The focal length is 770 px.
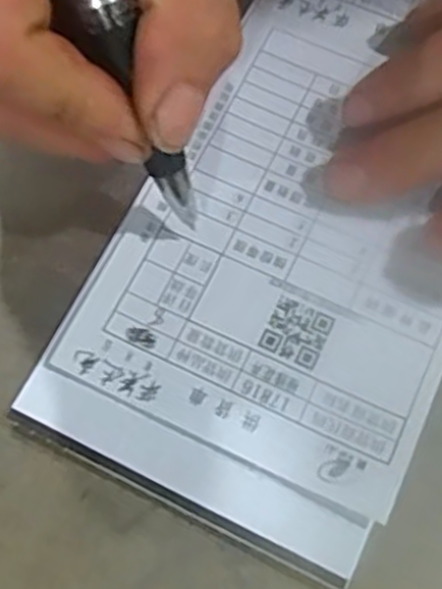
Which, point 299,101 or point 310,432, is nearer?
point 310,432

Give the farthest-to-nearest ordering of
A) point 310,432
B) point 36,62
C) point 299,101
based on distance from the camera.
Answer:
1. point 299,101
2. point 310,432
3. point 36,62

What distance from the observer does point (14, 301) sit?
0.211 metres

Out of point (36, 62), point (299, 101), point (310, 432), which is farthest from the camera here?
point (299, 101)

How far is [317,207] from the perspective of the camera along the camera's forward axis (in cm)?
21.6

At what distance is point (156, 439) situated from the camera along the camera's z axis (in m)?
0.195

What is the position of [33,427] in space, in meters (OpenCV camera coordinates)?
(-0.047, 0.033, 0.195)

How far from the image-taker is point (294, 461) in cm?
19.2

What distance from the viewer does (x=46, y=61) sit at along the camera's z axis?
0.541 feet

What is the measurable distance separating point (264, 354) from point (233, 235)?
0.114 ft

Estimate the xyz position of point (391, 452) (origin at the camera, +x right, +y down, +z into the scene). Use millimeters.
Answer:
(42, 39, 190)

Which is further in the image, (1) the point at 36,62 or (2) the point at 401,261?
(2) the point at 401,261

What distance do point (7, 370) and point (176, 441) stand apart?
50mm

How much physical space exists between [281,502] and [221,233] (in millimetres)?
74

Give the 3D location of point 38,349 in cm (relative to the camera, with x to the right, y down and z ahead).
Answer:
(-4.9, 1.4, 20.6)

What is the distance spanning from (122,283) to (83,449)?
0.148 feet

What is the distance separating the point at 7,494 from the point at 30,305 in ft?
0.164

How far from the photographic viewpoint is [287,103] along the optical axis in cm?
22.7

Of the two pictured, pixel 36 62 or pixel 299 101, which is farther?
pixel 299 101

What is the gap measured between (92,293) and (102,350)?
0.052 feet

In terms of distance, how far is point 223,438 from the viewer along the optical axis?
7.64 inches

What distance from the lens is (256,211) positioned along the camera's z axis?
8.52 inches

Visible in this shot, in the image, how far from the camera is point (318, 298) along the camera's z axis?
8.13 inches
